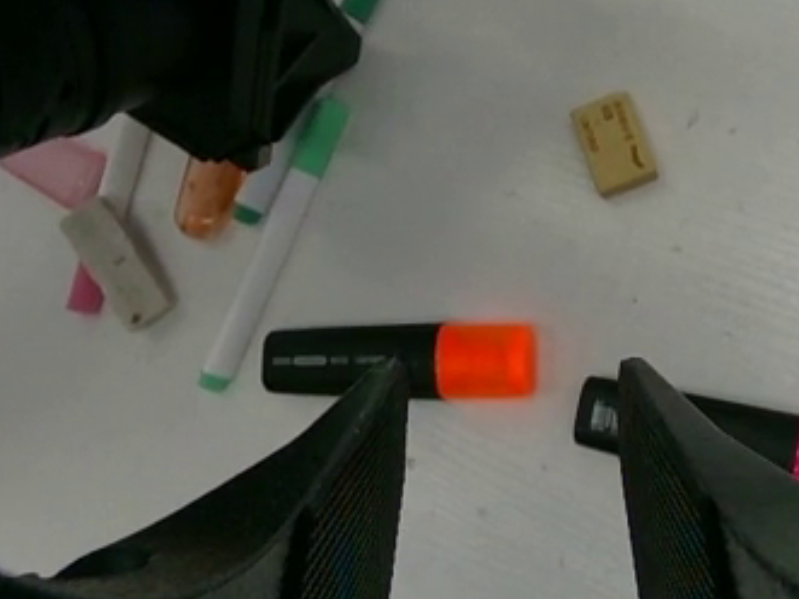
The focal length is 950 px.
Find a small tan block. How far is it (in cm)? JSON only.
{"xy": [616, 143], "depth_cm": 33.4}
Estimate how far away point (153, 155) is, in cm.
40.2
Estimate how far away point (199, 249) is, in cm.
38.7
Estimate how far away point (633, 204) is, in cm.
34.0
